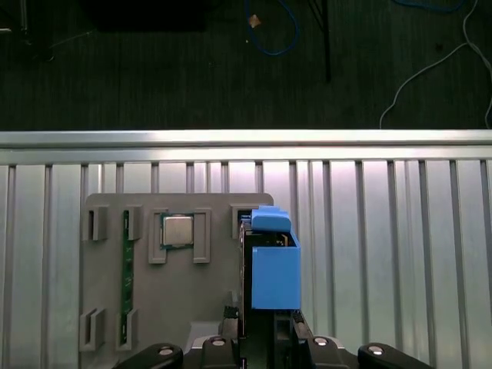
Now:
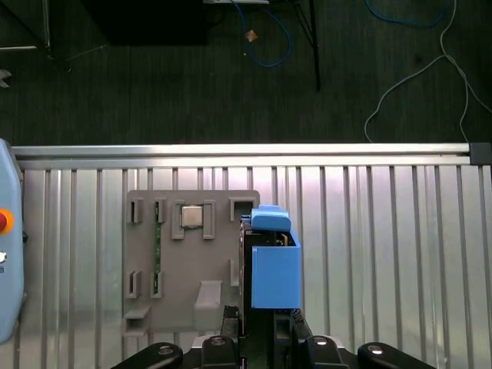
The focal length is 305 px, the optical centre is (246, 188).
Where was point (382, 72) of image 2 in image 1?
[399, 62]
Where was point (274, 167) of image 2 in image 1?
[293, 162]
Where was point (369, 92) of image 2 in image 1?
[384, 84]
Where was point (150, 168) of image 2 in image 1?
[120, 163]
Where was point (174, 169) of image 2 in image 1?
[153, 164]
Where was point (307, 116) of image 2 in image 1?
[317, 110]
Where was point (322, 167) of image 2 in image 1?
[358, 161]
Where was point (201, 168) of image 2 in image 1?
[192, 163]
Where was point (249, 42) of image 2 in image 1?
[252, 28]
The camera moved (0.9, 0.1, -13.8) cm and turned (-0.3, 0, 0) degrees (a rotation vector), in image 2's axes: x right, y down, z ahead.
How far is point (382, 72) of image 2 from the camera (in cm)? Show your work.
Match in image 1: (399, 62)
Lens distortion: small
Corrected for the turn = (399, 62) rotated by (0.3, 0, 0) degrees = (399, 60)
Shift in x = 399 − 382 = 17 px
Pixels from centre = 399 − 246 = 153 px
Depth = (focal length × move right − pixels from centre × move ahead) ÷ shift = (305 × 0.9 − 153 × (-13.8)) ÷ 17 = (274.5 − (-2111.4)) ÷ 17 = 2385.9 ÷ 17 = 140.3 cm
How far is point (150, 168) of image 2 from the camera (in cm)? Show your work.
Match in image 1: (120, 163)
Lens distortion: small
Corrected for the turn = (120, 163) rotated by (0.3, 0, 0) degrees = (120, 161)
Shift in x = 120 − 150 = -30 px
Pixels from centre = 120 − 246 = -126 px
Depth = (focal length × move right − pixels from centre × move ahead) ÷ shift = (305 × 0.9 − (-126) × (-13.8)) ÷ (-30) = (274.5 − 1738.8) ÷ (-30) = -1464.3 ÷ (-30) = 48.8 cm
